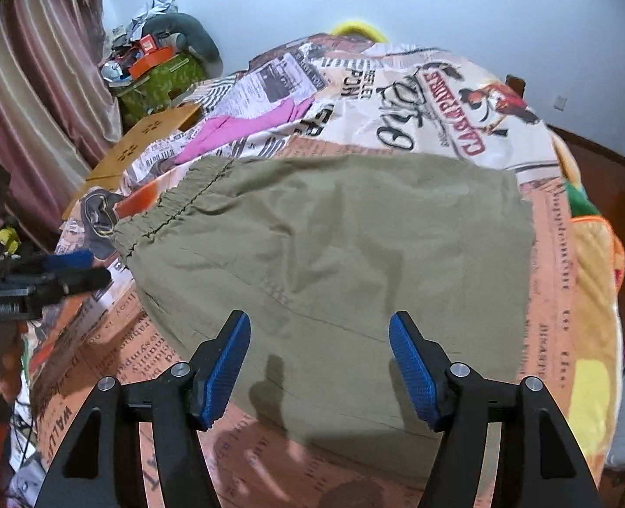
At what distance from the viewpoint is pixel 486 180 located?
0.859 ft

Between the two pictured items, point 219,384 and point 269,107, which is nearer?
point 219,384

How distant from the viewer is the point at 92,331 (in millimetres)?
174

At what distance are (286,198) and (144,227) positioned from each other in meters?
0.144

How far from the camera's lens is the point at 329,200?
9.42 inches

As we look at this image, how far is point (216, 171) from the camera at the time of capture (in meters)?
0.284

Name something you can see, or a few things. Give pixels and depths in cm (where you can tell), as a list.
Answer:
- cardboard box [143, 145]
- cluttered green box [160, 77]: 108.8 cm
- yellow-orange quilt [597, 267]

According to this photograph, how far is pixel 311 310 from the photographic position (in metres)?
0.178

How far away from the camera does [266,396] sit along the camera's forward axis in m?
0.140

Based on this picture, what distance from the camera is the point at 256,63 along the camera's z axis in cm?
64.0

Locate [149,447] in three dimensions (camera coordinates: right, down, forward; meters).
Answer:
(-0.101, 0.119, 0.110)

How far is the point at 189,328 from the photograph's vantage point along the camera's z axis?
0.167 m

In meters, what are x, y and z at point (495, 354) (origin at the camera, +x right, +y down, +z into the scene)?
(0.131, 0.073, 0.152)

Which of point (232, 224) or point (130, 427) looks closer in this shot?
point (130, 427)

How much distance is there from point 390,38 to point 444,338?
150.4cm

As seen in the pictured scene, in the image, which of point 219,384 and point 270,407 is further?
point 270,407

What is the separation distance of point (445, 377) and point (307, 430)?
9.5 cm

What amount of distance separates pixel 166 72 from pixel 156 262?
61.14 inches
